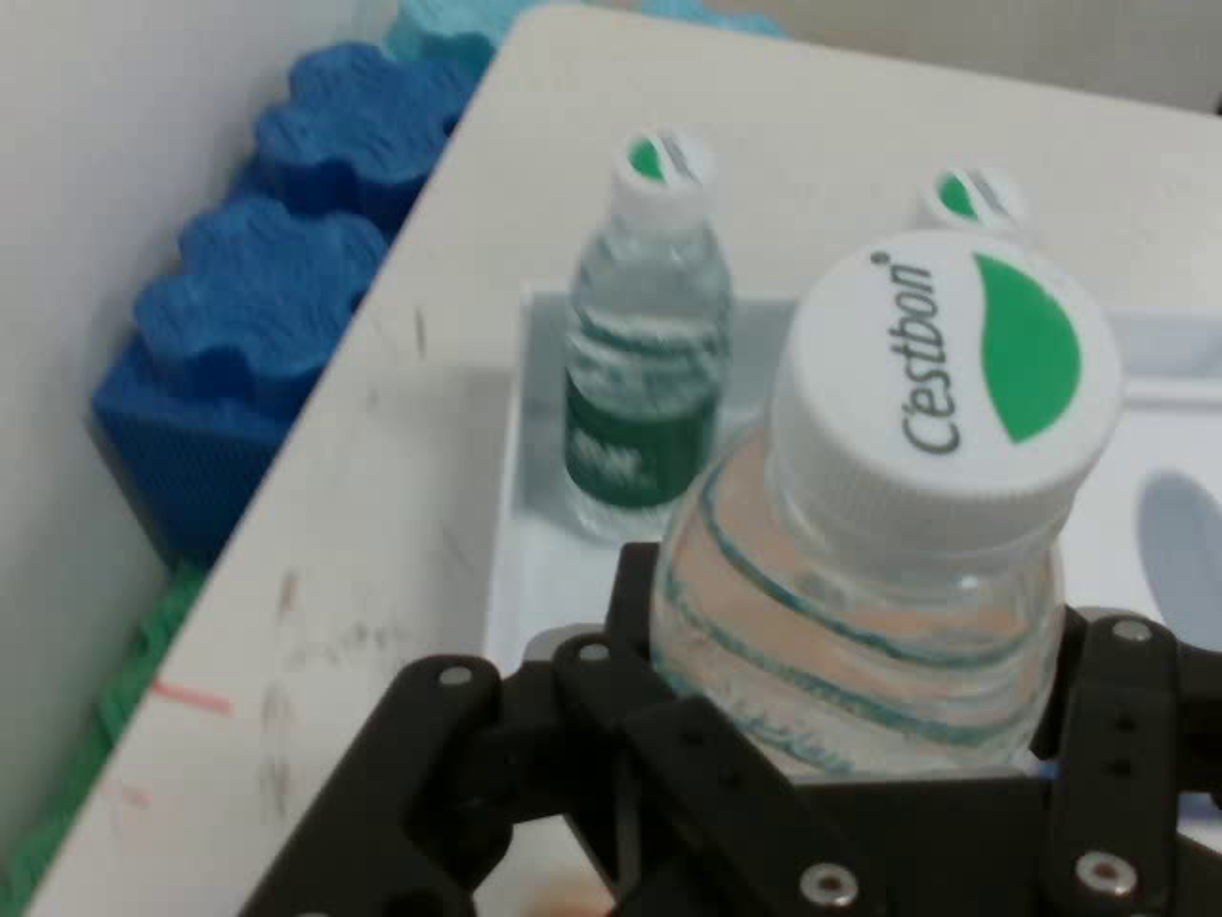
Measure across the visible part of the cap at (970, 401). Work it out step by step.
Real size ~ 3.3 cm
Edge pixels: (788, 345), (1105, 444)
Apparent size = sqrt((1105 - 788)**2 + (444 - 345)**2) = 332 px
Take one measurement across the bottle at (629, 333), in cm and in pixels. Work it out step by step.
Real size ~ 5.5 cm
Edge pixels: (567, 330), (727, 340)
Apparent size = sqrt((727 - 567)**2 + (340 - 330)**2) = 160 px
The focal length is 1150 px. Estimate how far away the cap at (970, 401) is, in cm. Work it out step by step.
Depth = focal length * real size / apparent size = 1150 * 3.3 / 332 = 11.4 cm
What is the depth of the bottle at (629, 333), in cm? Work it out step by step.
Depth = focal length * real size / apparent size = 1150 * 5.5 / 160 = 39.5 cm
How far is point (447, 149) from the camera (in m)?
0.639
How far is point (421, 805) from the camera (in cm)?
11.7
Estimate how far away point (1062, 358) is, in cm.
12.3
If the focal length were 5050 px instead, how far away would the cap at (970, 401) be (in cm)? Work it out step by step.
Depth = focal length * real size / apparent size = 5050 * 3.3 / 332 = 50.2 cm
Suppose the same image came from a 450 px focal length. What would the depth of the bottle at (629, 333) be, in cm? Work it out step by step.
Depth = focal length * real size / apparent size = 450 * 5.5 / 160 = 15.5 cm
